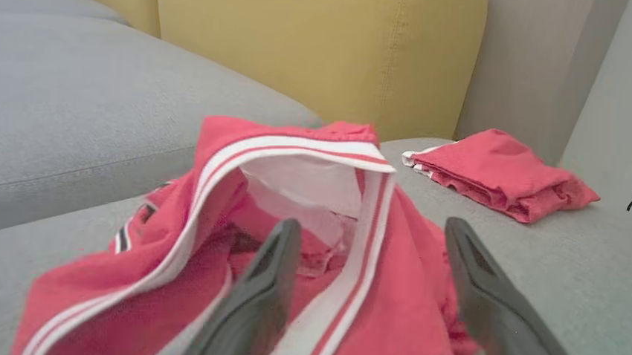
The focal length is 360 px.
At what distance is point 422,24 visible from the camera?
634 millimetres

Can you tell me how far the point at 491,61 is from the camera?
0.77 meters

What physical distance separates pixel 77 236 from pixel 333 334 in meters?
0.21

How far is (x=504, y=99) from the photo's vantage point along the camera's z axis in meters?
0.77

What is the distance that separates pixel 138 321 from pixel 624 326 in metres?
0.29

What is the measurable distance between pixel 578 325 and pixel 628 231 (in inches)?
8.79

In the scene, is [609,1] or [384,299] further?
[609,1]

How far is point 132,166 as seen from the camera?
461 mm

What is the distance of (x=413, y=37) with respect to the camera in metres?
0.64

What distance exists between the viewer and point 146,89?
603 millimetres

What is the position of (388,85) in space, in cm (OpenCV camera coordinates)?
(13.4, -17.1, 66.8)

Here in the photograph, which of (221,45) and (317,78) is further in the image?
(221,45)

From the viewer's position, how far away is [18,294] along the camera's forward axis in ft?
0.67

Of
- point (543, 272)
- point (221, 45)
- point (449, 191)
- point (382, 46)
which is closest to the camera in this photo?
point (543, 272)

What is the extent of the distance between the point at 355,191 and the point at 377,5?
0.57 meters

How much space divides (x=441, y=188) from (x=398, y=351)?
0.881ft

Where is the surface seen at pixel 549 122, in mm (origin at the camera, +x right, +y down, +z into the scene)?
(507, -122, 730)

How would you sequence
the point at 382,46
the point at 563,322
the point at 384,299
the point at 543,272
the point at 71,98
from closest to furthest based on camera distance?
the point at 384,299 < the point at 563,322 < the point at 543,272 < the point at 71,98 < the point at 382,46

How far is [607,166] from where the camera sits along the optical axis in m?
0.84

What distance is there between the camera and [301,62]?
2.637 feet

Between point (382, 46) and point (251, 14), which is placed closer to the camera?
point (382, 46)

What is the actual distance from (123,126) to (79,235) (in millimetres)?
270

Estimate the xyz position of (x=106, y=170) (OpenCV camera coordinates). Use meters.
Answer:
(-0.235, -0.007, 0.444)
